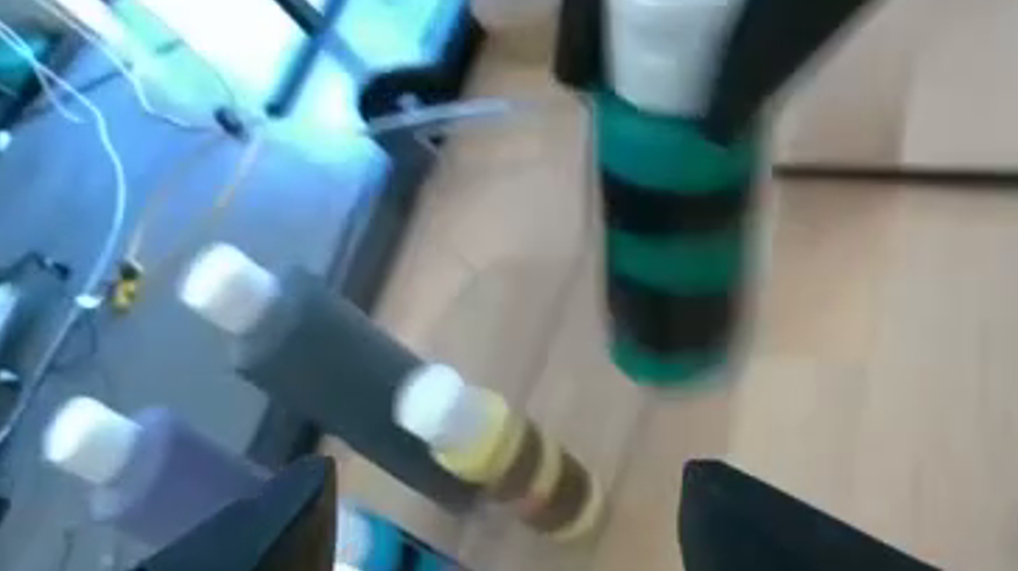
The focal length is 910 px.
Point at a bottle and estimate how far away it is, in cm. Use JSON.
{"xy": [485, 440], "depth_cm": 32.5}
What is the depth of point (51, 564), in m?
2.285
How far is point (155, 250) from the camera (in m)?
2.944
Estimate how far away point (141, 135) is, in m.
3.596
